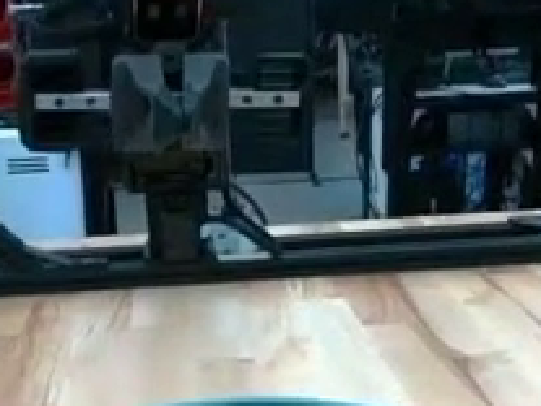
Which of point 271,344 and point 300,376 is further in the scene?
point 271,344

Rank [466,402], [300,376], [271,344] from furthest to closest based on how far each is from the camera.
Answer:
[271,344] > [300,376] > [466,402]

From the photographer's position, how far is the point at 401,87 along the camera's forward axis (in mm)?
2692

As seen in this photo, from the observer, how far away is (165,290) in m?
0.742

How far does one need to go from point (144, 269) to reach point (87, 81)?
245 millimetres

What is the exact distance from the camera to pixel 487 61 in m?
2.776

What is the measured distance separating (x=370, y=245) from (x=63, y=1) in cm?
38.8

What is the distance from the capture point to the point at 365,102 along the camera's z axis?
10.061ft

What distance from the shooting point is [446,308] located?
27.00 inches

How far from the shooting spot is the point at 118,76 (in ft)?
1.738

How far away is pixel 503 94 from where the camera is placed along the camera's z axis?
2744 mm

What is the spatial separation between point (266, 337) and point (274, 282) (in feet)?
0.409

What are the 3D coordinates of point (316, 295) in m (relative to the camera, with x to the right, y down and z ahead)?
(0.037, 0.079, 0.719)

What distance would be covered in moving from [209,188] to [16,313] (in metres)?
0.198

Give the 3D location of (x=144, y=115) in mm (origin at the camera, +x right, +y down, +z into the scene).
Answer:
(-79, -53, 526)

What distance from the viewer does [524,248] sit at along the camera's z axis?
80.3 centimetres

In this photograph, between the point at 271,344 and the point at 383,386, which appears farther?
the point at 271,344

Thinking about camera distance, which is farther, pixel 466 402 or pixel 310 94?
pixel 310 94

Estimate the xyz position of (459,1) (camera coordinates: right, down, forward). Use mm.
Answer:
(505, -543, 2499)

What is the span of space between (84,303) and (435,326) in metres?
0.291

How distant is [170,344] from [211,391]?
9.0 centimetres

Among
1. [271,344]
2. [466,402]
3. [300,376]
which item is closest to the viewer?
[466,402]

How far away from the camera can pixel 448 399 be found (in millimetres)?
527
